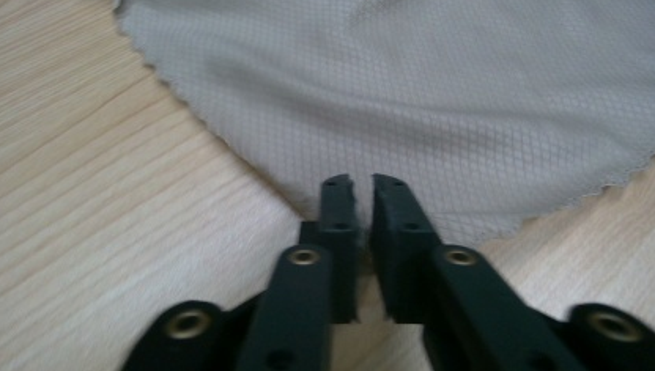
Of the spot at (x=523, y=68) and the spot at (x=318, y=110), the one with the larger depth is the spot at (x=523, y=68).
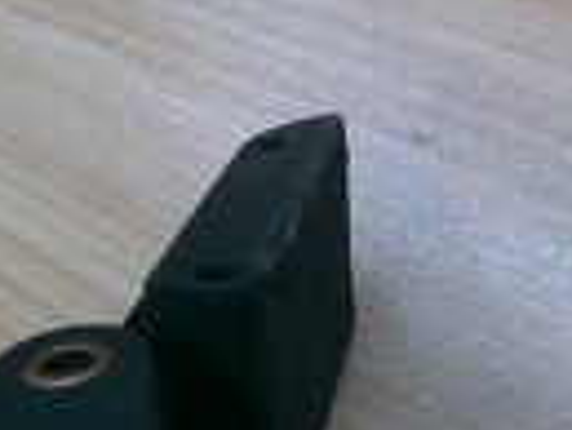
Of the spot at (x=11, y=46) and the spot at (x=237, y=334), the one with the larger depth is the spot at (x=11, y=46).
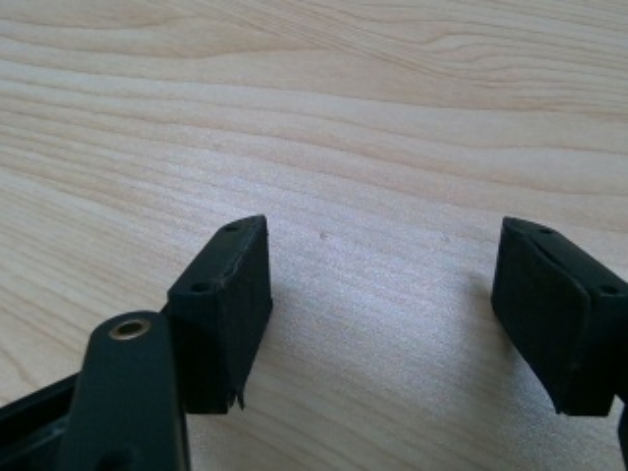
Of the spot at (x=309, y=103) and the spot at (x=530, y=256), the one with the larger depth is the spot at (x=309, y=103).
